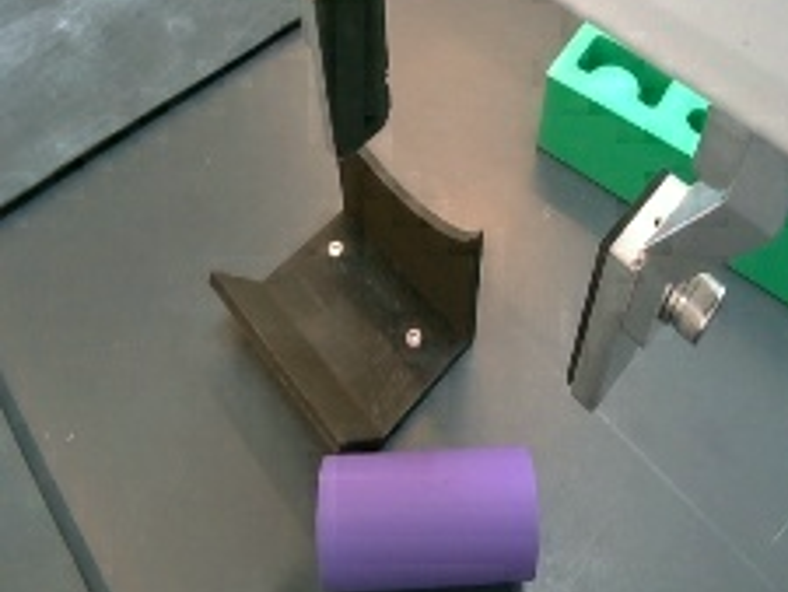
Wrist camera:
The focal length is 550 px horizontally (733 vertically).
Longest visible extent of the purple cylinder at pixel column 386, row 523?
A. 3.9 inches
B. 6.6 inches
A
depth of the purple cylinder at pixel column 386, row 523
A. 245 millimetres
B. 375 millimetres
A
